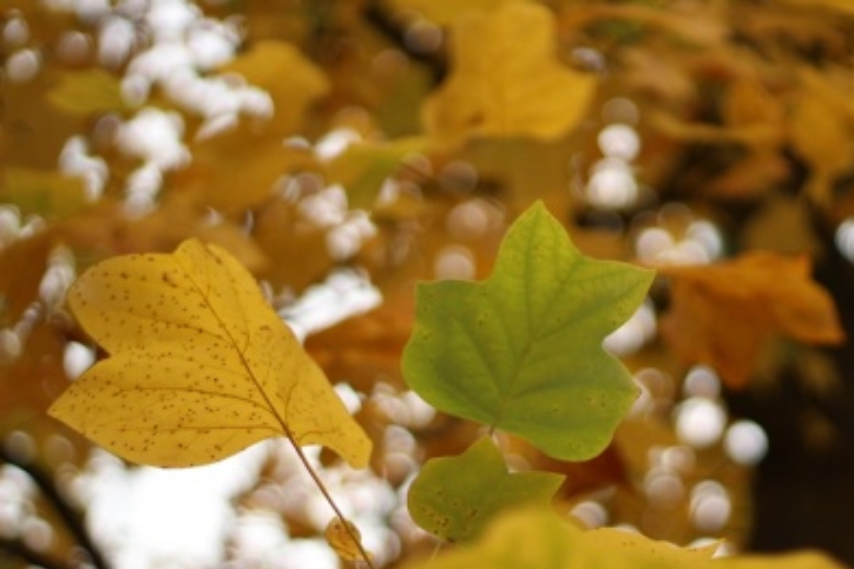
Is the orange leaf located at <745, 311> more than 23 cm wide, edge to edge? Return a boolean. False
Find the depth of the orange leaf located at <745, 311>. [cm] 101.4 cm.
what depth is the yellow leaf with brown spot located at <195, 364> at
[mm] 655 mm.
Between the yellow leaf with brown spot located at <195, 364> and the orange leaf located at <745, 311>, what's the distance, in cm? 43.6 cm.
